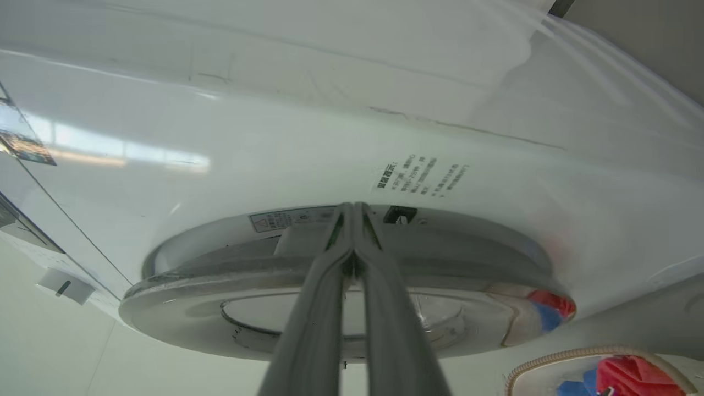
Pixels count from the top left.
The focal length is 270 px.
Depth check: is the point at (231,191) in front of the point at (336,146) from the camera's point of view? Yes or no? no
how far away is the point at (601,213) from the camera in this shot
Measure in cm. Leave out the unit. 20.2
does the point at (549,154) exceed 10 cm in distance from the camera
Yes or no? yes
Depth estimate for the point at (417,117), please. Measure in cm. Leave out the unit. 14.5
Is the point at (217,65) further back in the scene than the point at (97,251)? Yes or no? no
